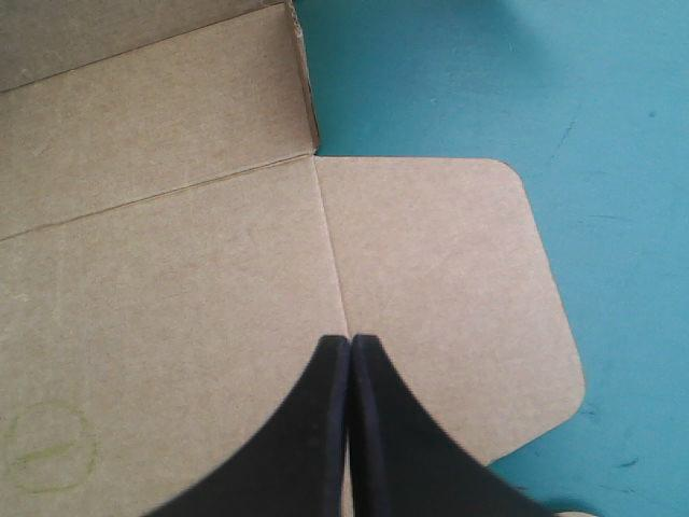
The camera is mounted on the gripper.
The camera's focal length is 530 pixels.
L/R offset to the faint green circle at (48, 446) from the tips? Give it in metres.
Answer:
left: 0.146 metres
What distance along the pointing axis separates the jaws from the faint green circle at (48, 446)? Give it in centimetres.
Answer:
10.5 centimetres
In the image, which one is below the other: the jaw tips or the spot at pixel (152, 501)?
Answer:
the spot at pixel (152, 501)
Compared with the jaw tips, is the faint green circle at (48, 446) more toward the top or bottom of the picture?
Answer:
bottom
